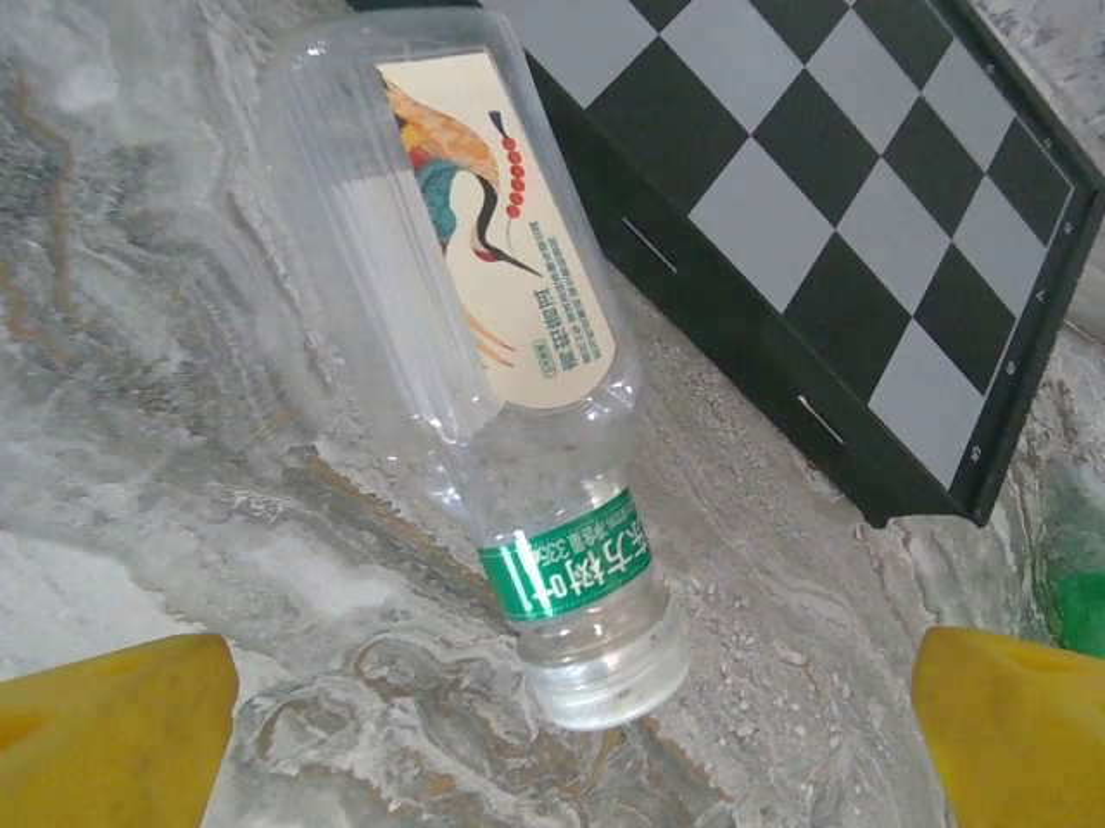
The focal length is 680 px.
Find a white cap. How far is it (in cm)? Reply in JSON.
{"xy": [608, 690], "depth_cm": 15.0}
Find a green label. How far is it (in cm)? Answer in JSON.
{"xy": [549, 573], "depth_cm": 14.8}
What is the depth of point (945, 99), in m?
0.247
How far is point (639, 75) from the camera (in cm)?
18.9
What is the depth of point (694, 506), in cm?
22.0
